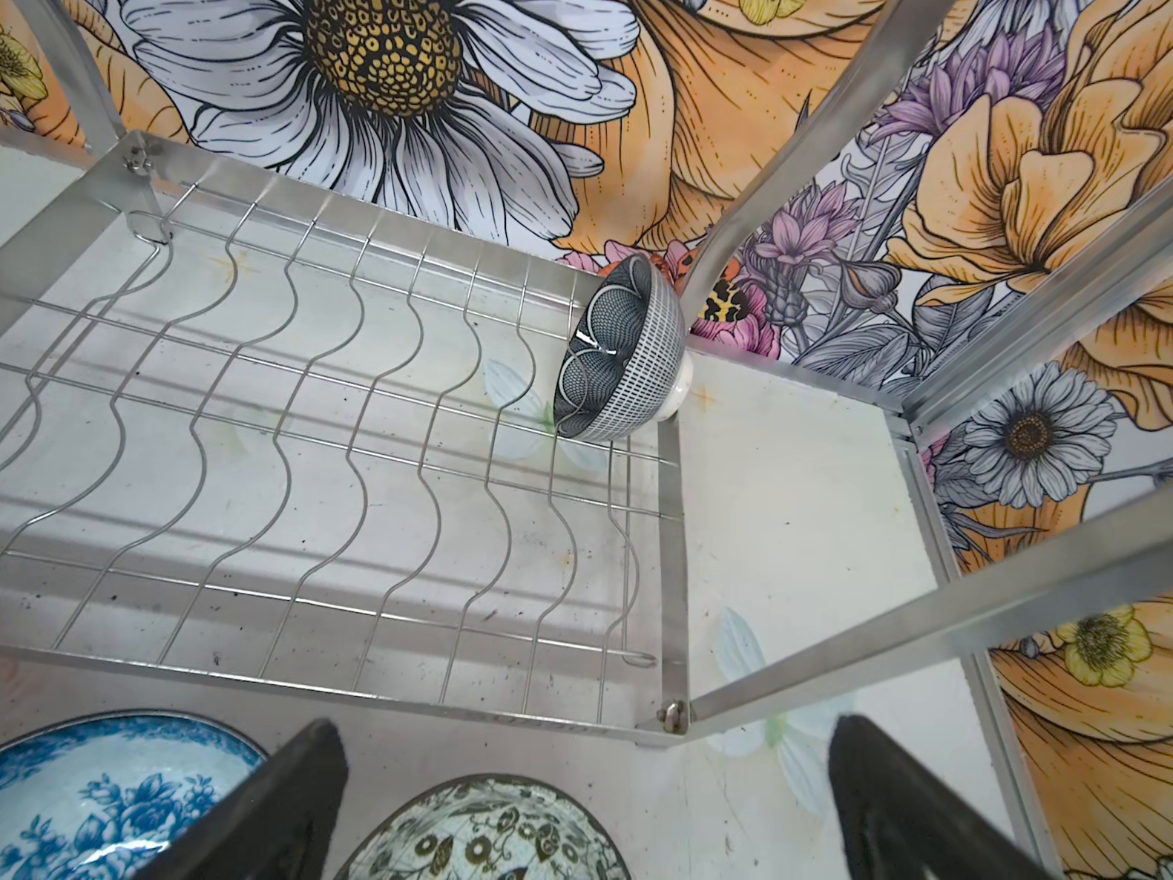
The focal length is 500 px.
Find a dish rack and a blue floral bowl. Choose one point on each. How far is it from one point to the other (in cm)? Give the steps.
Dish rack: pixel (233, 467), depth ≈ 28.8 cm
Blue floral bowl: pixel (70, 803), depth ≈ 17.2 cm
Difference in the image plane ≈ 11.1 cm
Depth difference = 28.8 - 17.2 = 11.6 cm
Distance = sqrt(difference in the image plane^2 + depth difference^2) = sqrt(11.1^2 + 11.6^2) = 16.1 cm
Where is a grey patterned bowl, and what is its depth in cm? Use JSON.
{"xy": [624, 377], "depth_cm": 26.2}
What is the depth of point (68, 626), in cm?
22.3
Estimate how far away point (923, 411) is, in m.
0.533
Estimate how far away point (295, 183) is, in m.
0.352
